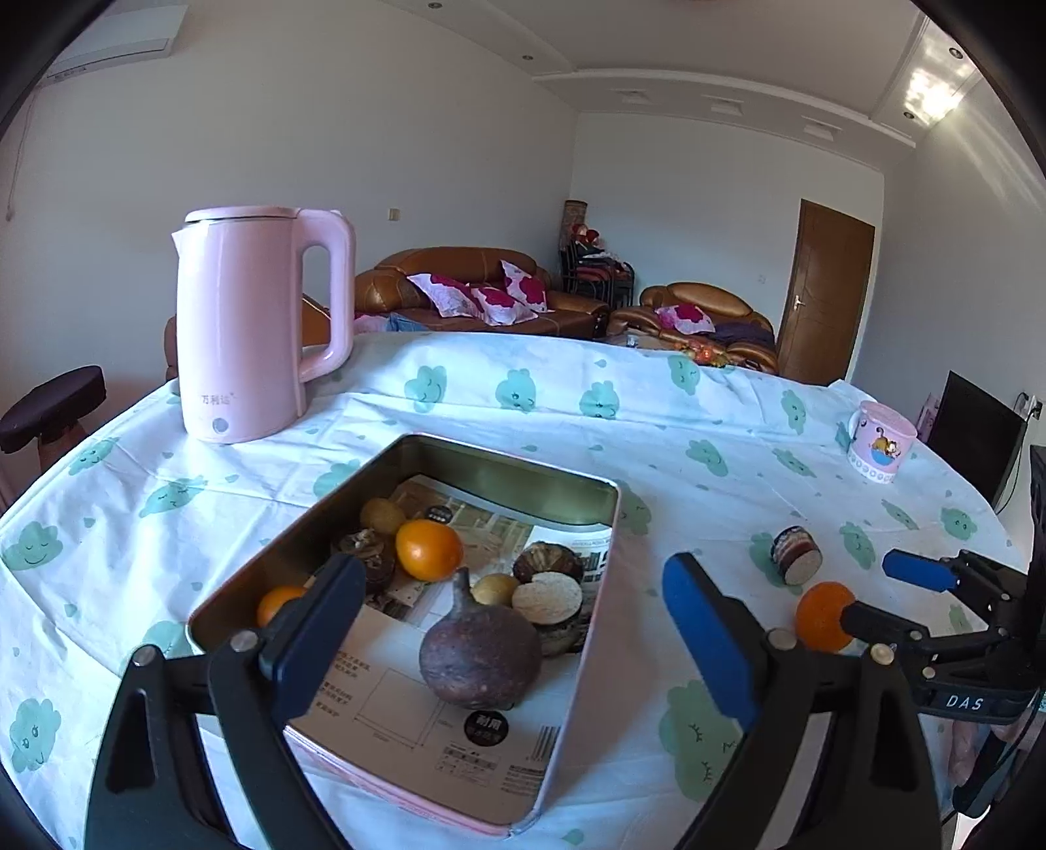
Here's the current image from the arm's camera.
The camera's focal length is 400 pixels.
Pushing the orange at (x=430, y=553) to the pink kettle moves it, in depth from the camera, farther
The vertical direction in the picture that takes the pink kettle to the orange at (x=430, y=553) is down.
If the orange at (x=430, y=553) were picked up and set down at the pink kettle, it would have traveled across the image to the left.
